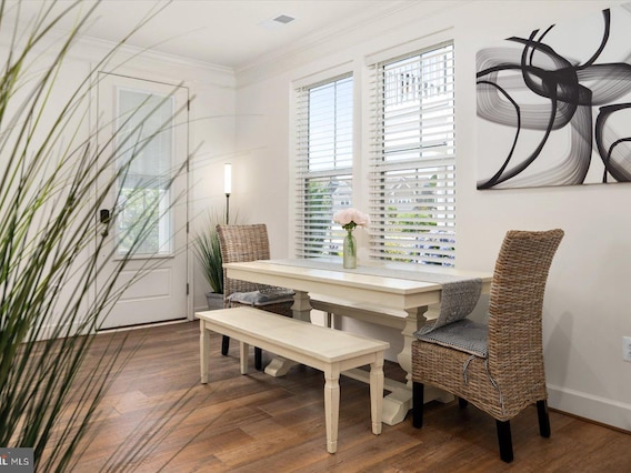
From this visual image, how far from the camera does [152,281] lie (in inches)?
195

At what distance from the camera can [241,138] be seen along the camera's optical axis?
215 inches

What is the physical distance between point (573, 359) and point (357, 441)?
4.30 feet

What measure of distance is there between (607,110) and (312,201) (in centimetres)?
258

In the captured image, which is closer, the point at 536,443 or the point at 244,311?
the point at 536,443

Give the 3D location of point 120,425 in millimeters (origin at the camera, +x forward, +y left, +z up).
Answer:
(2571, 1001, -973)

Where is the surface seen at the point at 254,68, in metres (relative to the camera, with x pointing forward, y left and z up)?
(5.22, 0.63, 1.75)

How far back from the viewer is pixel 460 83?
3327 mm

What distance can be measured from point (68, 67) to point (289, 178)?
219cm

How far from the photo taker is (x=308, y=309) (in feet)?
11.9

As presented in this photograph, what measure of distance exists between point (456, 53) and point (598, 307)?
71.4 inches

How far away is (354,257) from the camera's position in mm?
3326

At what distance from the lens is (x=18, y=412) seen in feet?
1.55

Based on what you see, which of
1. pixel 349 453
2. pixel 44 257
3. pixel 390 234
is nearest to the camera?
pixel 44 257

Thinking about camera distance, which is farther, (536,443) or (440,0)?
(440,0)

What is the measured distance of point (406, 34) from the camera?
3692mm

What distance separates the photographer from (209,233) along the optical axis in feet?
17.4

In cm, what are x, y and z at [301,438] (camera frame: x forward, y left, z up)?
(245, 7, -98)

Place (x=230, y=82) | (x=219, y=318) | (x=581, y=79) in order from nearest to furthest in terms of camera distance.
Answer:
(x=581, y=79)
(x=219, y=318)
(x=230, y=82)

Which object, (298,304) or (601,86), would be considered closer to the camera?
(601,86)

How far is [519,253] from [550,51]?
53.2 inches

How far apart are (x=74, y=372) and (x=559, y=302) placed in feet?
9.34

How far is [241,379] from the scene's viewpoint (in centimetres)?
334
